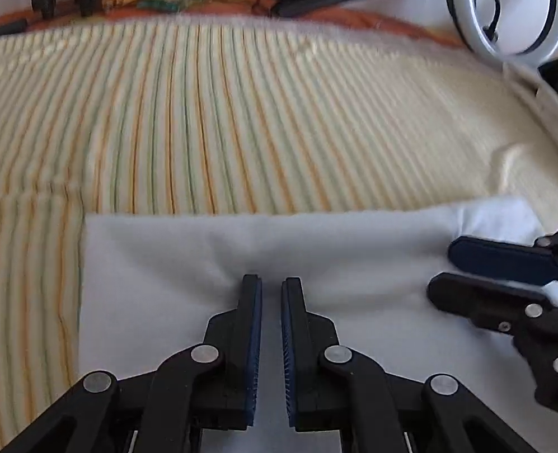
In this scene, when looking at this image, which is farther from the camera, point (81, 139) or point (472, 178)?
point (472, 178)

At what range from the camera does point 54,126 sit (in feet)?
0.513

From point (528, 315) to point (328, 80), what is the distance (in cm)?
20.1

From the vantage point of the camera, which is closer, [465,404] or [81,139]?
[465,404]

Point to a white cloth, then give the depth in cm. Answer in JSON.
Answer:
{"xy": [167, 254], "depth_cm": 12.1}

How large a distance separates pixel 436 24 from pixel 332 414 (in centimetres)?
51.0

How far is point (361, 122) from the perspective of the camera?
211 millimetres

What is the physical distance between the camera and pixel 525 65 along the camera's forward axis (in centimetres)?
30.2

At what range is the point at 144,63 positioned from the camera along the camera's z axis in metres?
0.201

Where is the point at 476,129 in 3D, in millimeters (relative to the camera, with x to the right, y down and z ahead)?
(167, -78, 246)

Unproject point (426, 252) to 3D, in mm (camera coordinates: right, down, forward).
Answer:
(70, 13, 154)

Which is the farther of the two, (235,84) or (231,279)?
(235,84)

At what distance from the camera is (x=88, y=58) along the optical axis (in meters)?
0.196

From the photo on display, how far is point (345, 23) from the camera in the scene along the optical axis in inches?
12.45

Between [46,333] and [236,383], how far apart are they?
8.3 centimetres

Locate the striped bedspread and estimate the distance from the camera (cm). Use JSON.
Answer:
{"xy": [99, 115], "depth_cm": 16.6}

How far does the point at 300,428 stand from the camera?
7.1 centimetres

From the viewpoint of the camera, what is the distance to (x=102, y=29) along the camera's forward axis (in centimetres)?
21.5

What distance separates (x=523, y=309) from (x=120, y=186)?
17.9 cm
